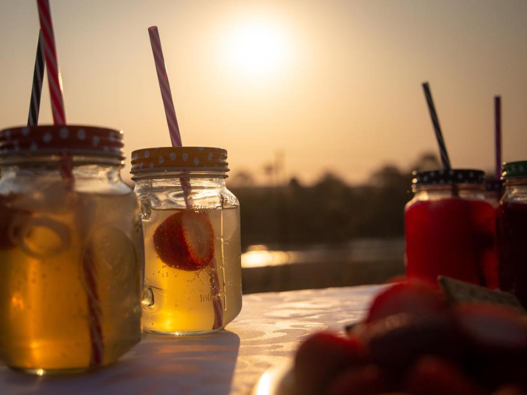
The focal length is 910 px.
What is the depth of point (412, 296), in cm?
49.9
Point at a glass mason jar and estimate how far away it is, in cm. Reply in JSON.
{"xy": [61, 250], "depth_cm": 50.6}
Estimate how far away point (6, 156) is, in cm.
52.8
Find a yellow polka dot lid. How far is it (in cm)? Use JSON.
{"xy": [178, 159], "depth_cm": 62.6}
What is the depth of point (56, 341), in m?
0.506
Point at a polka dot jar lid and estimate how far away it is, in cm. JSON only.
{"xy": [60, 141], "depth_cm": 51.6}
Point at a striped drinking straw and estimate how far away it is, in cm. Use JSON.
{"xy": [177, 143], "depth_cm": 67.1}
